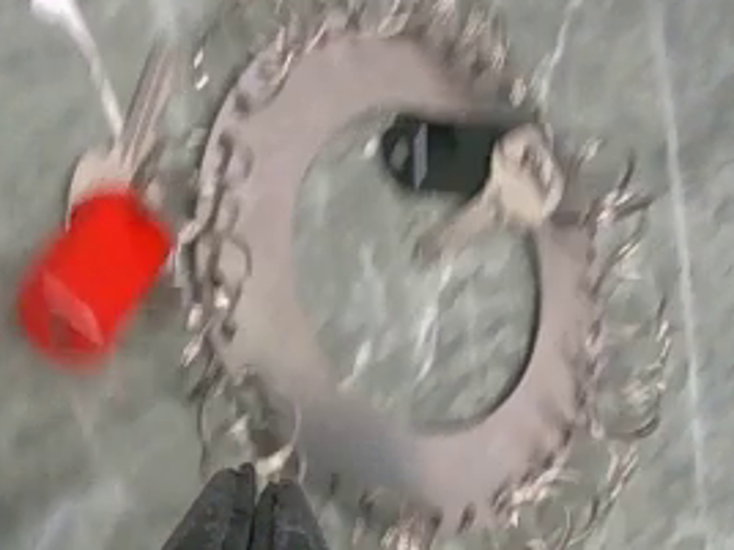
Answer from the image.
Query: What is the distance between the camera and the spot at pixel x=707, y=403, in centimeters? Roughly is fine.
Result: about 38 cm
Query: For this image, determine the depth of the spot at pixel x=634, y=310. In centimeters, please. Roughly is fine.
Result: about 37 cm
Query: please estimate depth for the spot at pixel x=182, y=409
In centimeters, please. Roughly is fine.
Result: about 27 cm
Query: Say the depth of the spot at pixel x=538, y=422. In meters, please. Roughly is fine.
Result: about 0.33 m
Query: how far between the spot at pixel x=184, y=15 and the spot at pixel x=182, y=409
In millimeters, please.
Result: about 95 mm
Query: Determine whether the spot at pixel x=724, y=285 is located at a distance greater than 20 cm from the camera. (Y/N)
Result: Y
